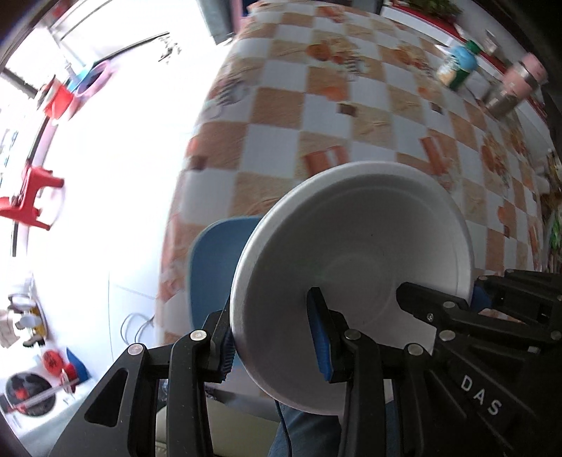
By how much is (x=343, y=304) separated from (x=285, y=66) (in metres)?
0.311

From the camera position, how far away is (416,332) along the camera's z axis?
0.109m

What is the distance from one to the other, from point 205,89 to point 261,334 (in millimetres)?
1147

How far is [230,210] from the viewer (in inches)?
8.94

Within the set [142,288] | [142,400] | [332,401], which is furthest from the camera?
[142,288]

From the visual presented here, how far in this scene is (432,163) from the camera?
0.735ft

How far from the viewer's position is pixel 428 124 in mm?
227

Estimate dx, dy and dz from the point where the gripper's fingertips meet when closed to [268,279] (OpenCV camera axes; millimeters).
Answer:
(-4, -17, -31)

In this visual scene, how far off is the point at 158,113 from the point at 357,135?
1078mm

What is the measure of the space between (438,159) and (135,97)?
1454 mm

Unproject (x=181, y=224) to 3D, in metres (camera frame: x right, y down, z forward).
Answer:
(-0.107, -0.017, 0.228)

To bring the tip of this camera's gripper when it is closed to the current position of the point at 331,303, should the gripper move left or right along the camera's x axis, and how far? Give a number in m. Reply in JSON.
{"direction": "right", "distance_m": 0.034}

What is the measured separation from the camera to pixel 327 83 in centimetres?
23.6

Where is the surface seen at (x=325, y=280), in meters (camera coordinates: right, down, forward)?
(0.028, 0.024, 0.124)

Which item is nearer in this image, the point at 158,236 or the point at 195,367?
the point at 195,367

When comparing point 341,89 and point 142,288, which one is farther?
point 142,288

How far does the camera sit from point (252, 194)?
228 millimetres

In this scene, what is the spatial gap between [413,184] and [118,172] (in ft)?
3.974

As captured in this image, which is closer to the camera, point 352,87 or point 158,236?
point 352,87

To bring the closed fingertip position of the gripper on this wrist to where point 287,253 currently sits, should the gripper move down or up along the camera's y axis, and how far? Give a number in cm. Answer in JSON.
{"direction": "up", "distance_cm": 2.9}

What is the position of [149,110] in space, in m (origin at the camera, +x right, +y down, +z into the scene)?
(-0.684, -0.694, 0.860)

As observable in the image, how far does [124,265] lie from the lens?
82.9cm

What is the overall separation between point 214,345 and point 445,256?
5.13 inches

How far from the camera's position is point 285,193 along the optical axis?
0.227 metres

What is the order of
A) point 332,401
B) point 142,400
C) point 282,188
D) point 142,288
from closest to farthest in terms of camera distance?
1. point 142,400
2. point 332,401
3. point 282,188
4. point 142,288

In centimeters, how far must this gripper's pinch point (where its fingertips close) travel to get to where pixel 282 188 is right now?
13.3

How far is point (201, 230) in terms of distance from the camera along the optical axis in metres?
0.226
